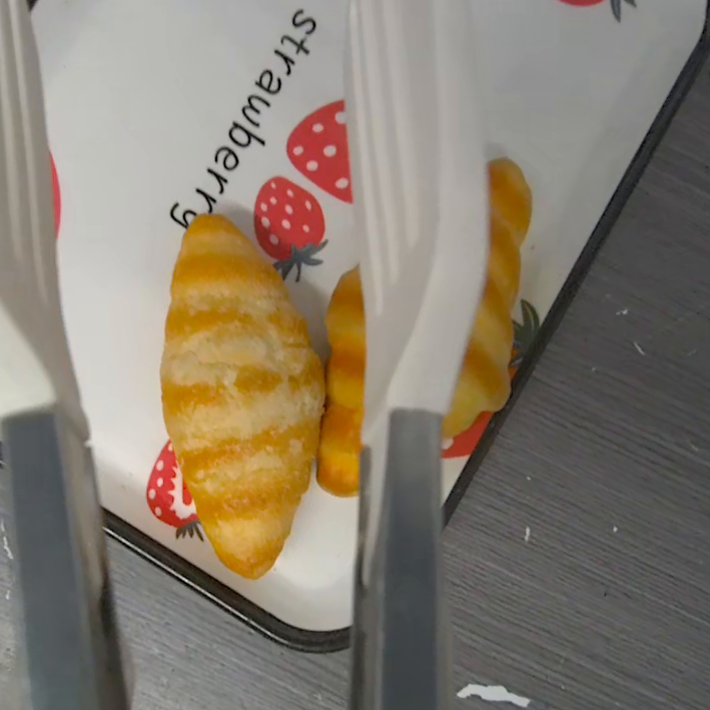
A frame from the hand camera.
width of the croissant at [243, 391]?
0.06 metres.
